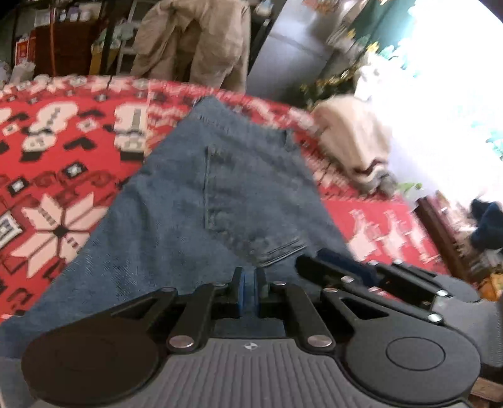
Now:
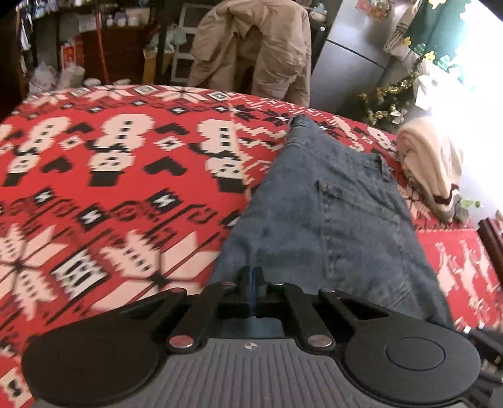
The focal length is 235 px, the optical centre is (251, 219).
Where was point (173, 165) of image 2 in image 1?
[87, 143]
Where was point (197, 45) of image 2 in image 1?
[139, 40]
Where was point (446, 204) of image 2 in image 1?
[366, 176]
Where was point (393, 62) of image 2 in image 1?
[336, 55]
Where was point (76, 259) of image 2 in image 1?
[3, 219]
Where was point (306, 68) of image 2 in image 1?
[243, 60]
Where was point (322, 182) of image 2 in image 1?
[211, 147]
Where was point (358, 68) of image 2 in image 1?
[300, 61]
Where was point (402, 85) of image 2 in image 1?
[343, 76]
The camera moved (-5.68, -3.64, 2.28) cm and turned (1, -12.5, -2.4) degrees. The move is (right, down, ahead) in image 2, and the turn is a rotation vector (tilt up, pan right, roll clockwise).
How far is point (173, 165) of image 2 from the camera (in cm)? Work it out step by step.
In image 1: (87, 143)
Lens distortion: too large to triangulate
Estimated depth: about 22.6 cm
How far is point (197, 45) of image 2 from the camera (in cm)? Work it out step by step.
In image 1: (139, 40)
Lens distortion: too large to triangulate
Estimated depth: about 75.6 cm
